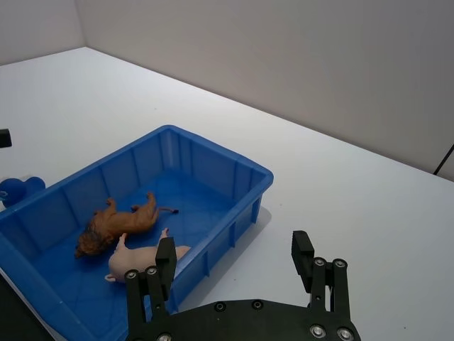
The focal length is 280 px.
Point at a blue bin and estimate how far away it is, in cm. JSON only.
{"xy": [215, 186], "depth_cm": 39.3}
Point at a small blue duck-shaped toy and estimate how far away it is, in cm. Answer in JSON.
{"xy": [15, 190], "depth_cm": 33.6}
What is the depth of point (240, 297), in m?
0.28
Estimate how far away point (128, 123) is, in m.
0.54
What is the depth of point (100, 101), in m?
0.60
